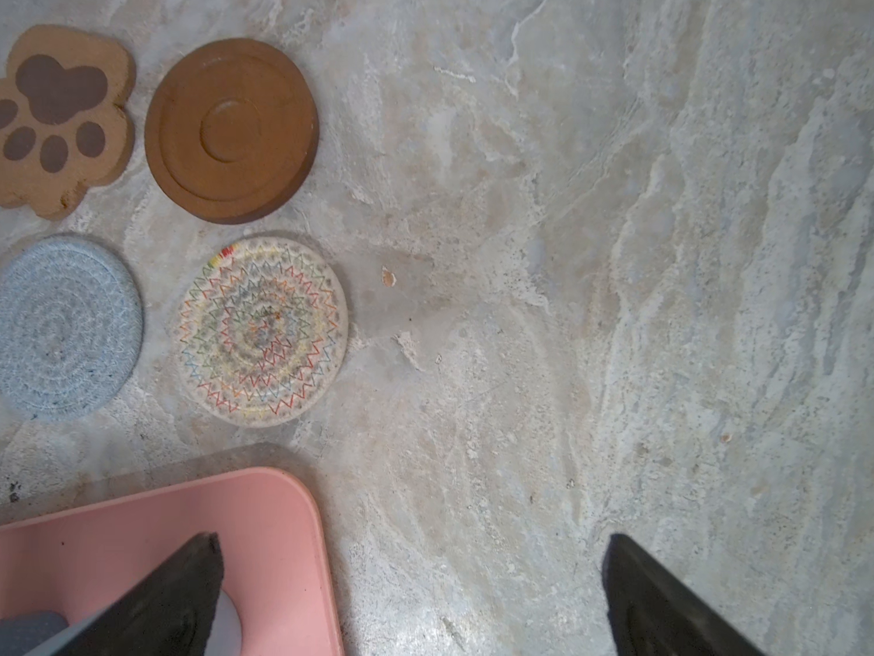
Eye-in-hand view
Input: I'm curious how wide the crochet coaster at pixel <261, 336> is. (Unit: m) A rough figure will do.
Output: Around 0.10 meters
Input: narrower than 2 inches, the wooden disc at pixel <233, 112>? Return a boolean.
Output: False
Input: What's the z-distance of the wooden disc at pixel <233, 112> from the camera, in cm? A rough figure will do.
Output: Around 25 centimeters
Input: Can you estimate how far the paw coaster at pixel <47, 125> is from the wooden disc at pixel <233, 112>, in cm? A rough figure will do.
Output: Around 13 centimeters
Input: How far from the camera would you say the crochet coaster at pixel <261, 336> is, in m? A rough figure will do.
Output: Around 0.23 meters
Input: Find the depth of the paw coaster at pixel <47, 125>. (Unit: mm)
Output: Around 262 millimeters
